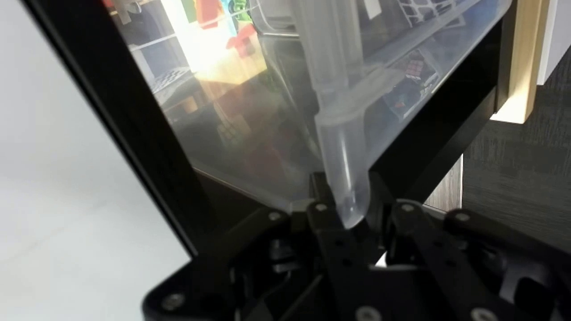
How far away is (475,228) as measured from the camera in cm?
11.5

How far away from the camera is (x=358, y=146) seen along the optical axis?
14.3cm

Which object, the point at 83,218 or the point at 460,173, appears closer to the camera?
the point at 83,218

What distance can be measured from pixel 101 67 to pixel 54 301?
79 mm

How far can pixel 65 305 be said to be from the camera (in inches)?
4.43

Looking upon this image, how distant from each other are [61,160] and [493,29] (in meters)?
0.382

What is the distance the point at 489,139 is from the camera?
4.531ft

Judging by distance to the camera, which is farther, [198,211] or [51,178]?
[198,211]

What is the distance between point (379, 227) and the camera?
156mm

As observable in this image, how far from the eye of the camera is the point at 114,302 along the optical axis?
124 mm

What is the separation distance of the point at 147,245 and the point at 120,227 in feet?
0.046

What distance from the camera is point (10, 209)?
0.307ft

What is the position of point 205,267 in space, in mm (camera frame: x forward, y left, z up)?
(93, 23, -30)

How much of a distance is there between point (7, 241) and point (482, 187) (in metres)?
1.749

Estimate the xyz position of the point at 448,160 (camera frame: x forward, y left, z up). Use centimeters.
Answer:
(30.8, -15.1, 0.1)

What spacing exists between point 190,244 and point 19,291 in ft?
0.180

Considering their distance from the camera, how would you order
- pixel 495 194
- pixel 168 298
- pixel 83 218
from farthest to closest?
pixel 495 194 → pixel 83 218 → pixel 168 298

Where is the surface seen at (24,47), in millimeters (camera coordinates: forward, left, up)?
(85, 68, 30)

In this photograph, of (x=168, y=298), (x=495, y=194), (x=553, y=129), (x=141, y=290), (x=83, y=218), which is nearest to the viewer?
(x=168, y=298)

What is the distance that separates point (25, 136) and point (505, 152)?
161.0 cm

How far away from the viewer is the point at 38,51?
0.087m

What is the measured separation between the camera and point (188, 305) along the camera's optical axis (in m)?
0.080

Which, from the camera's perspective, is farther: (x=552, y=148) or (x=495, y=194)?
(x=495, y=194)
